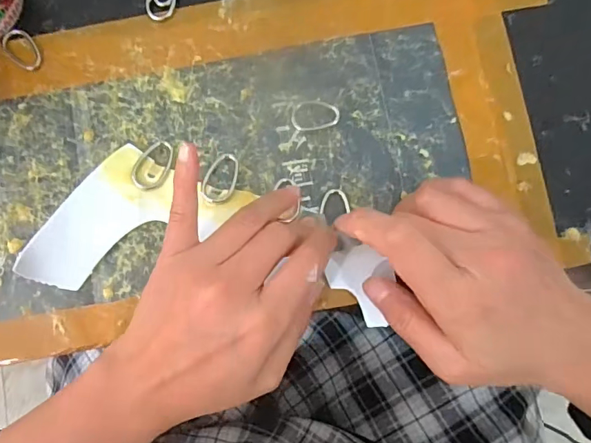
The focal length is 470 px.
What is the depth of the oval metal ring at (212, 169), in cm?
28.8
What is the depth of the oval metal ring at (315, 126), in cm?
28.9
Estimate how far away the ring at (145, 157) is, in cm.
29.0
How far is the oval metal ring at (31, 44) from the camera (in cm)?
31.2
